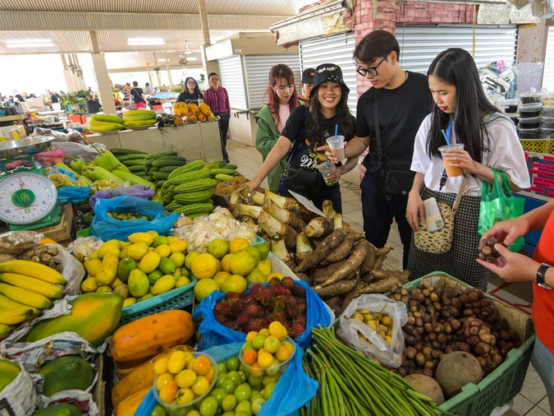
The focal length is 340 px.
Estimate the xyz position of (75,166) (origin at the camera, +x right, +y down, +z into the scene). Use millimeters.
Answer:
(-2004, -451, 3695)

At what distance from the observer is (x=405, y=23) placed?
5328 mm

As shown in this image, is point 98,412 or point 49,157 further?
point 49,157

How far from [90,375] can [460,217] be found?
6.08ft

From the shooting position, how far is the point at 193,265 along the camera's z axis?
5.71ft

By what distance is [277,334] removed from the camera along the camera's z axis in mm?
1221

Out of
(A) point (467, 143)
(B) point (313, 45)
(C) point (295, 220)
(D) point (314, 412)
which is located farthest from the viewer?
(B) point (313, 45)

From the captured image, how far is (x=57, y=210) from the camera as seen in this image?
2277 mm

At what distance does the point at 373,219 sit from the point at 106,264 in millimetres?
1824

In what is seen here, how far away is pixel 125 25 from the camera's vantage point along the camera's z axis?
517 inches

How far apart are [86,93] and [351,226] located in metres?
14.6

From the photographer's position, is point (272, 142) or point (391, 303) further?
point (272, 142)

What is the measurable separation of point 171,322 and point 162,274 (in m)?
0.35

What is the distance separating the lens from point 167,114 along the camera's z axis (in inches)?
272

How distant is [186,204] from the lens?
2.94 m

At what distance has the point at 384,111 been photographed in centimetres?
223

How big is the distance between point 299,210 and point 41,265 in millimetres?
1391

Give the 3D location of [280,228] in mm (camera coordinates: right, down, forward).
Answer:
(40, 114, 2161)

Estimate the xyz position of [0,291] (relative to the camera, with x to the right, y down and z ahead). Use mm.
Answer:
(-963, 282, 1372)

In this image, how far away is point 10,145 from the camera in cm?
216

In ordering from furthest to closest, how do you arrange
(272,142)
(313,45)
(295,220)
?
(313,45) → (272,142) → (295,220)

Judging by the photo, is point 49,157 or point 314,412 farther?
point 49,157

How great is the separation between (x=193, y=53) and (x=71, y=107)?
1609 cm
